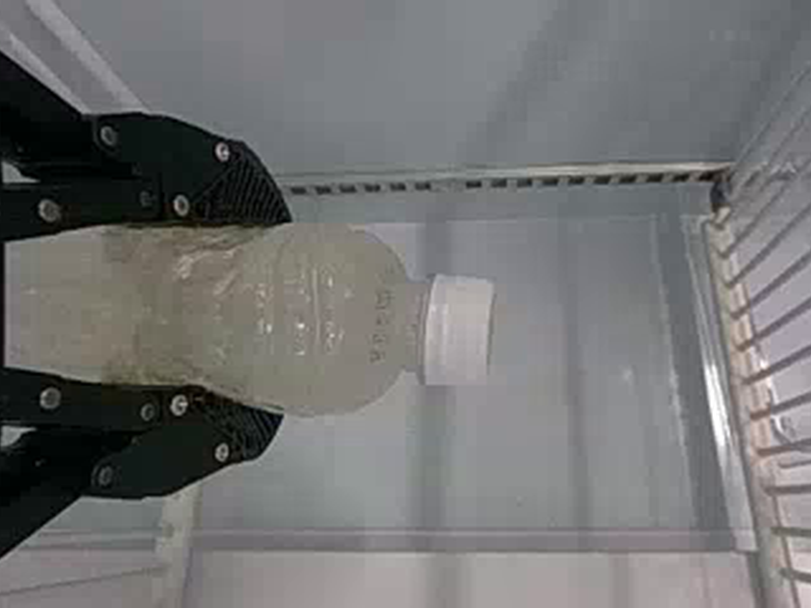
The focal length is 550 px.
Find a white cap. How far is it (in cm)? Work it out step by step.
Location: (457, 330)
Endpoints: (427, 329), (490, 333)
Apparent span = √((490 − 427)² + (333 − 329)²) = 63 px
True span ≈ 1.7 cm
Distance = focal length × true span ÷ apparent span = 550 × 1.7 ÷ 63 = 14.8 cm
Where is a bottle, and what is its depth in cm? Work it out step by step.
Location: (280, 315)
Endpoints: (105, 319), (490, 319)
Apparent span = 490 − 105 = 385 px
True span ≈ 9.3 cm
Distance = focal length × true span ÷ apparent span = 550 × 9.3 ÷ 385 = 13.3 cm
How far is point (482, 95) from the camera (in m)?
0.24
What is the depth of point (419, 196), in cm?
31.4
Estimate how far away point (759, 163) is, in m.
0.25
